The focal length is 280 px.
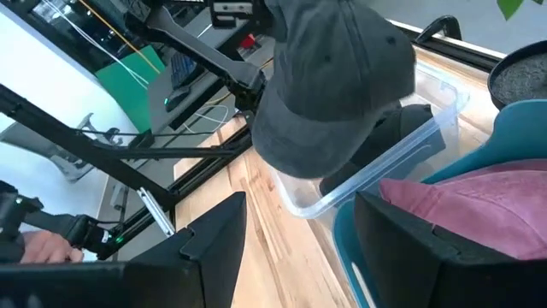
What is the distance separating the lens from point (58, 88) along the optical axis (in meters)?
3.03

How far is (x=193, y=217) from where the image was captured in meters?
0.71

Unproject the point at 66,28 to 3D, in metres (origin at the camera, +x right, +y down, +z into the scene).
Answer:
(-2.472, -1.476, 3.190)

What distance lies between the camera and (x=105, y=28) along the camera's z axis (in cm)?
326.8

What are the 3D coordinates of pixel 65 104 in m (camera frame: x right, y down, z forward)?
(-2.348, -0.560, 3.018)

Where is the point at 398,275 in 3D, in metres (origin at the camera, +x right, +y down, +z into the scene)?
(0.033, 0.033, 0.075)

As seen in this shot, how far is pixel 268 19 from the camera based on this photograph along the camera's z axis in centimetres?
35.1

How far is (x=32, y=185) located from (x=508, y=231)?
3513 mm

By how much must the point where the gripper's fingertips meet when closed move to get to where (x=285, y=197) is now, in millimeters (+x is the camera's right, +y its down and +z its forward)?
(-1, 35, 251)

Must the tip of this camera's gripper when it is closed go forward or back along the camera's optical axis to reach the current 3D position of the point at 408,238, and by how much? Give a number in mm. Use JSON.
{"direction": "back", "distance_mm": 39}

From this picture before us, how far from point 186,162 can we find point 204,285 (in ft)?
2.82

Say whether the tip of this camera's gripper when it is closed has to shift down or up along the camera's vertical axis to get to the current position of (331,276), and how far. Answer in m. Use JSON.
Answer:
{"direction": "down", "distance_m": 0.166}

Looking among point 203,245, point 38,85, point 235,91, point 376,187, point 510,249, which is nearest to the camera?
point 203,245

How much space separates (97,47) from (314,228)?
12.844 feet

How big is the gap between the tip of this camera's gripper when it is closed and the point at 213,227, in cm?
4.6

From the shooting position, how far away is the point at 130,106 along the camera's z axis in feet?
11.66

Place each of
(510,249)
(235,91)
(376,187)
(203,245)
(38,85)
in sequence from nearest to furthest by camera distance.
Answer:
1. (203,245)
2. (510,249)
3. (376,187)
4. (235,91)
5. (38,85)

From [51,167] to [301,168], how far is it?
137.16 inches

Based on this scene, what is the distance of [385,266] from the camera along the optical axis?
0.270ft

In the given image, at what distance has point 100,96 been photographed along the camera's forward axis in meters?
3.45

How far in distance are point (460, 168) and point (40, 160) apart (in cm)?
361.6

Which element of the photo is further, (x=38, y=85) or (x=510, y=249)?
(x=38, y=85)

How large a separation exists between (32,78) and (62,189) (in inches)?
47.03

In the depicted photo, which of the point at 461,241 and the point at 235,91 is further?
the point at 235,91

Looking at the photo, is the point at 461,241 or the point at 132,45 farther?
the point at 132,45

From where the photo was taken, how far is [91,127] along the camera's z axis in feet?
10.17

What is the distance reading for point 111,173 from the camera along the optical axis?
66.9cm
